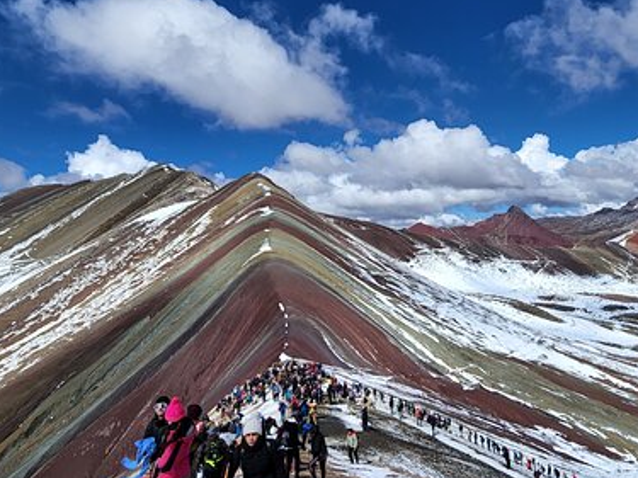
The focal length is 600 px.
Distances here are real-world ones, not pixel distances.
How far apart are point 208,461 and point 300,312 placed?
37884 mm

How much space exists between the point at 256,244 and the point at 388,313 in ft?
61.3

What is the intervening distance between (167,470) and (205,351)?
1518 inches

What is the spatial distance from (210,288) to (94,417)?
72.2ft

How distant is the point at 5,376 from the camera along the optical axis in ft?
231

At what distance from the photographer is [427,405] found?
38.7 meters

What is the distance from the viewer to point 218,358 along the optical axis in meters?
46.7

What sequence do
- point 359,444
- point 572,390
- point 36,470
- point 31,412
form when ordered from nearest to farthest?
point 359,444, point 36,470, point 31,412, point 572,390

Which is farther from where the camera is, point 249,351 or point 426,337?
point 426,337

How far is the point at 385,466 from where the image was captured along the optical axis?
2164cm

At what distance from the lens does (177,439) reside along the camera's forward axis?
35.6 ft

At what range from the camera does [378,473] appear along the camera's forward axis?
66.2 feet

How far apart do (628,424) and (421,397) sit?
29779 millimetres

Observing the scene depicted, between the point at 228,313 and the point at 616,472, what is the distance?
34029 mm

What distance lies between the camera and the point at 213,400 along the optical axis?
38.7 m

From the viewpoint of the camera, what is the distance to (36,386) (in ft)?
191

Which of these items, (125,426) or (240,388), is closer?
(240,388)

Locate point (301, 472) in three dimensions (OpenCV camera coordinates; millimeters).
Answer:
(-437, 7009, 18197)

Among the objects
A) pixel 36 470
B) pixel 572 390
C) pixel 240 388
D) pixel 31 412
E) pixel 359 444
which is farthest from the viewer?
pixel 572 390

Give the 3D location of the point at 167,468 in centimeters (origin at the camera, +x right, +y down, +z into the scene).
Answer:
(-254, 397, 1075)

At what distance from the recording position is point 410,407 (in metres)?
35.2

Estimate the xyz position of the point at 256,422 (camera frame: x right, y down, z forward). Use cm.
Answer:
(-101, 310, 1027)

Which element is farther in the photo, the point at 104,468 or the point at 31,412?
the point at 31,412
